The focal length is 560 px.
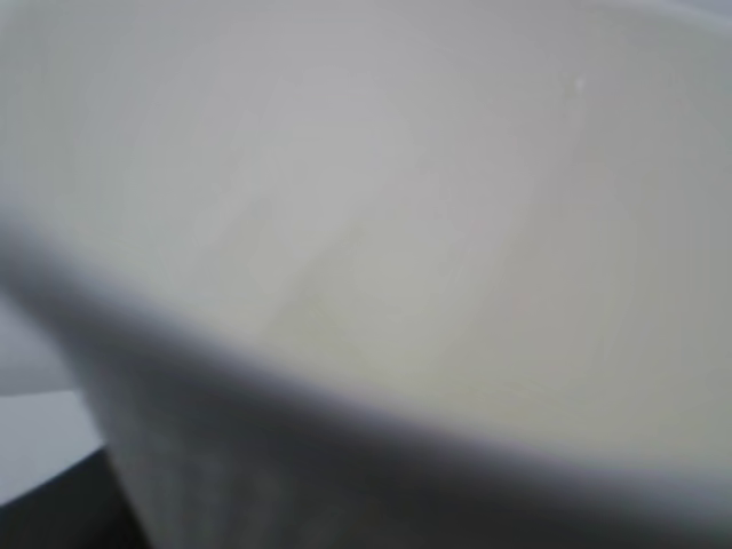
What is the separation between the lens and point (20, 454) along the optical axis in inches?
8.41
